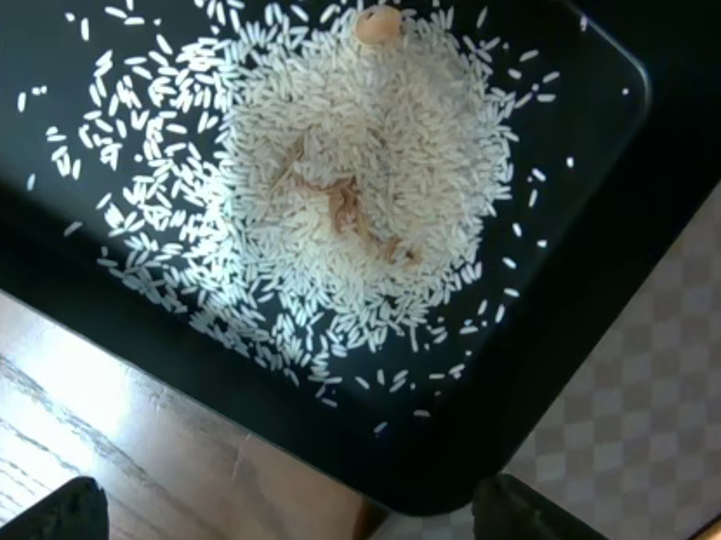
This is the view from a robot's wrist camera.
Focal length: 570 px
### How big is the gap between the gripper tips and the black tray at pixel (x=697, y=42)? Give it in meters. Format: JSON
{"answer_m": 0.197}

